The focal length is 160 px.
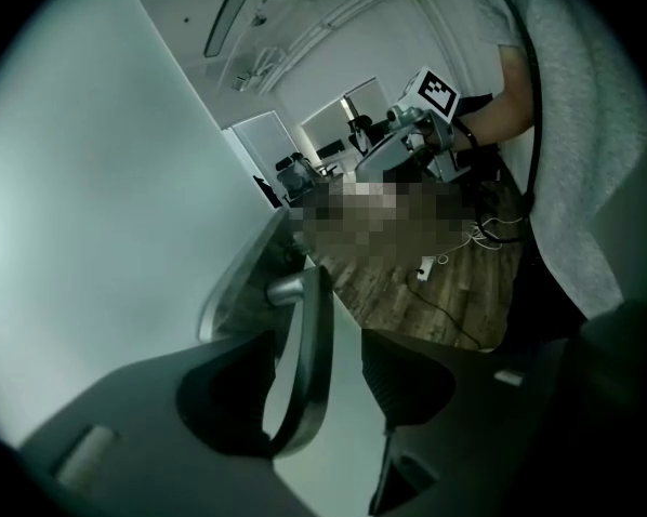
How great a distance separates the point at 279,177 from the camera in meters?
2.797

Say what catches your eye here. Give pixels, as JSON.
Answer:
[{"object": "frosted glass door", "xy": [103, 195]}, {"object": "marker cube", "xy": [435, 91]}]

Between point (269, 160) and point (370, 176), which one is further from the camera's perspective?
point (269, 160)

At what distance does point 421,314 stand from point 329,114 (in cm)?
366.7

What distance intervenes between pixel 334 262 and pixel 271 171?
2.528m

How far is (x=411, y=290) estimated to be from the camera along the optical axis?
1097 millimetres

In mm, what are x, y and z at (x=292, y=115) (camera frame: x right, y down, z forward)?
(-686, -3281, 2913)

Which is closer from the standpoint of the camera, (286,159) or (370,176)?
(370,176)

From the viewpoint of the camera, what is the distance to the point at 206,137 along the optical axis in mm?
127

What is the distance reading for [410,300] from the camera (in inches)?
41.43

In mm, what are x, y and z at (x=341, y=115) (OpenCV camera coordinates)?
(366, -2762, 2485)

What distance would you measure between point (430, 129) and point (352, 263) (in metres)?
1.479

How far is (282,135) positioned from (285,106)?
766mm

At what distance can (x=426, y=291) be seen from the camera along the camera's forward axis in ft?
3.375

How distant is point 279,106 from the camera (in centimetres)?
275.9

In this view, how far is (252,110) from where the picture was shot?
2.421 m

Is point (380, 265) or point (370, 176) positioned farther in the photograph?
point (380, 265)

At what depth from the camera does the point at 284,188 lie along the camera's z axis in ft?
9.560
